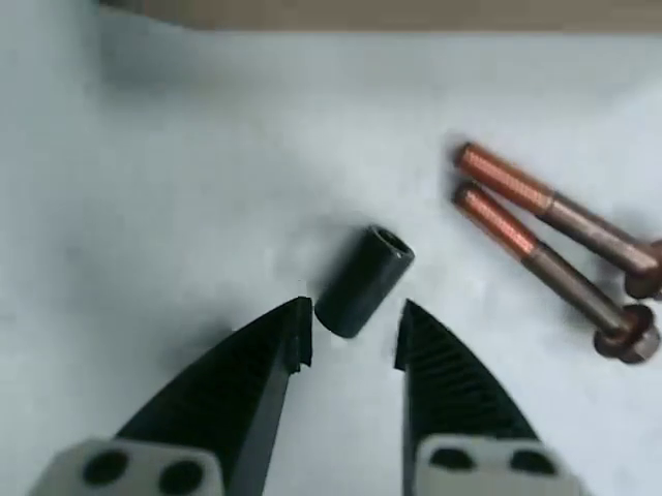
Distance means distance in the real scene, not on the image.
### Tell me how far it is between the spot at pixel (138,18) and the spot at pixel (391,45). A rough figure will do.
~8 cm.

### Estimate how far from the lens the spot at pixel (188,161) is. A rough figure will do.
~15 cm.

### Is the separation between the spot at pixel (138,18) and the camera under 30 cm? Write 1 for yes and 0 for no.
1

